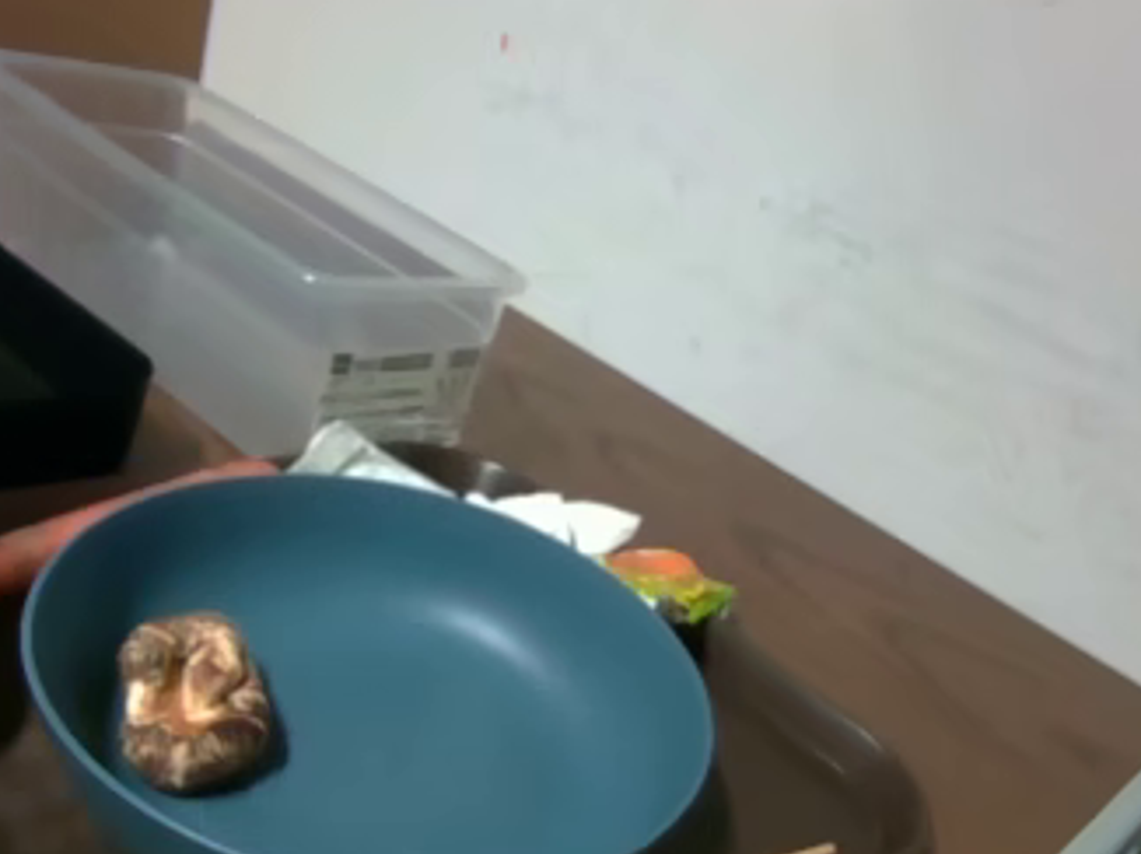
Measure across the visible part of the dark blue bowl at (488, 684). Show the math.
Real size ≈ 18.8 cm
Opposite edges: (21, 650), (700, 785)
Size in the image = √((700 - 21)² + (785 - 650)²) = 692 px
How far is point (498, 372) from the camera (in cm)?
70.3
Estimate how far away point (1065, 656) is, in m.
0.608
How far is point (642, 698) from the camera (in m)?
0.385
